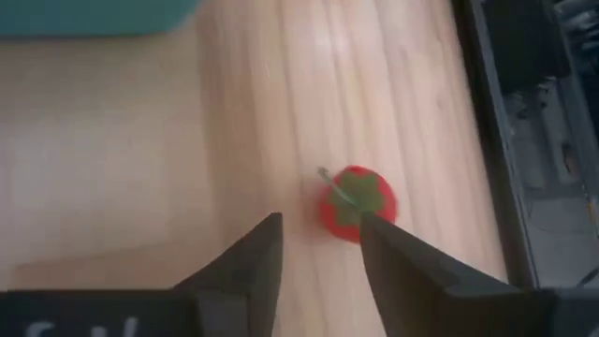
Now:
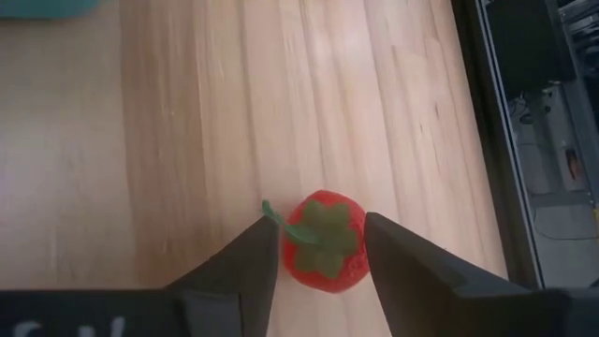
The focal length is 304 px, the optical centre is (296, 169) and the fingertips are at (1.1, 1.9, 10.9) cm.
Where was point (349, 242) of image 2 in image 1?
[379, 205]
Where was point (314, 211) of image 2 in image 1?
[350, 180]
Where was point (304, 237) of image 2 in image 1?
[345, 197]
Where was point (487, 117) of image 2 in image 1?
[484, 114]
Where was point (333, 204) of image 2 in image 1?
[365, 175]
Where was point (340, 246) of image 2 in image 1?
[371, 208]
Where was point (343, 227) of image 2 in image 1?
[373, 192]
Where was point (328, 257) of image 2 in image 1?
[360, 216]
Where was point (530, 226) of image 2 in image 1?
[524, 222]
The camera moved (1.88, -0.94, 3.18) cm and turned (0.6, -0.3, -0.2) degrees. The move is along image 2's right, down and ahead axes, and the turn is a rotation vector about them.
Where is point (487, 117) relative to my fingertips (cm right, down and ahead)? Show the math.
In image 1: (484, 114)
Lens distortion: small
With the camera's turn undone = (484, 114) rotated by (-0.6, 0.3, 0.2) degrees = (486, 118)
Shift in x = 486 − 487 = -1 px, too small to triangulate
Depth by eye ≈ 26.7 cm
Right of the camera ≈ 16.9 cm
Down from the camera ≈ -4.7 cm
Offset = (right, down, depth) − fingertips = (16.9, -4.7, 26.7) − (1.1, 1.9, 10.9) = (15.8, -6.6, 15.8) cm
Would closing now pinch that exact spot? no
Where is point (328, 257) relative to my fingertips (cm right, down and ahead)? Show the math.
In image 1: (360, 216)
Lens distortion: small
With the camera's turn undone = (360, 216) rotated by (-0.6, 0.3, 0.2) degrees = (362, 220)
Shift in y = 220 − 257 = -37 px
Pixels from centre = 220 − 169 = 51 px
Depth = (focal length × move down − pixels from centre × move ahead) / shift = (304 × (-0.94) − 51 × 3.18) / (-37) = (-285.76 − 162.18) / (-37) = -447.94 / (-37) = 12.1 cm
Right of the camera = (x − centre x) × depth / focal length = (328 − 296) × 12.1 / 304 = 1.3 cm
Down from the camera = (y − centre y) × depth / focal length = (257 − 169) × 12.1 / 304 = 3.5 cm
Offset = (right, down, depth) − fingertips = (1.3, 3.5, 12.1) − (1.1, 1.9, 10.9) = (0.2, 1.6, 1.2) cm
Would closing now pinch that exact spot? no
